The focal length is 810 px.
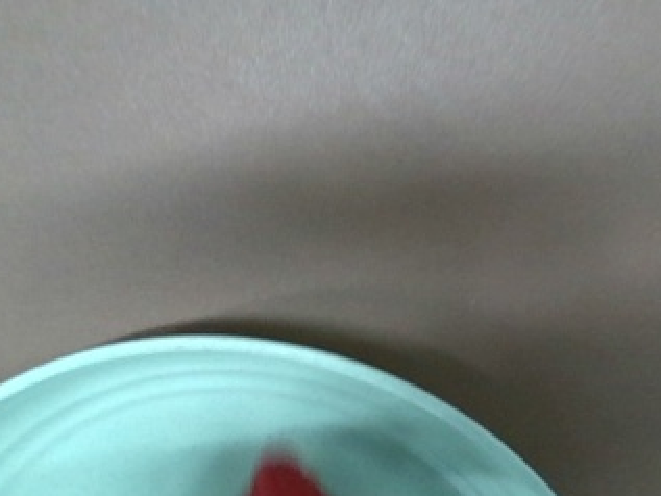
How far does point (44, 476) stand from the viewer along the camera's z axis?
202 millimetres

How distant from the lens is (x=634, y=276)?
0.19 metres

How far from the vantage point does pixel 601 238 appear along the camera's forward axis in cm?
19.0

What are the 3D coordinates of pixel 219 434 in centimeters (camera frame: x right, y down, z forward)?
(-2.7, 4.6, 19.9)

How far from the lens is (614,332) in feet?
0.64

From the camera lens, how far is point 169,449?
0.658 ft

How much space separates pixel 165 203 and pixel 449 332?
0.247 ft

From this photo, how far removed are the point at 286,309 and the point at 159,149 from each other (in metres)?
0.05

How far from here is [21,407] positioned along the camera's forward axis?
0.618 ft

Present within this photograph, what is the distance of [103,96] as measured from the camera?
0.19m

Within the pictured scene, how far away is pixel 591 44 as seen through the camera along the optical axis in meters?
0.18

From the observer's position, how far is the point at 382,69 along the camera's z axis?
0.19m

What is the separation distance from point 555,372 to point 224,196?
0.09m

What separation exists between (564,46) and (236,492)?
13.3cm

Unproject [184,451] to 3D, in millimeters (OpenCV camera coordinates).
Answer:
(-36, 50, 201)

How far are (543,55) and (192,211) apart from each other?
3.53 inches

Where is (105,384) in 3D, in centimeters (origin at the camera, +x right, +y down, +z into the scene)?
(-5.2, 3.2, 18.9)

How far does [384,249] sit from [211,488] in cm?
7.4
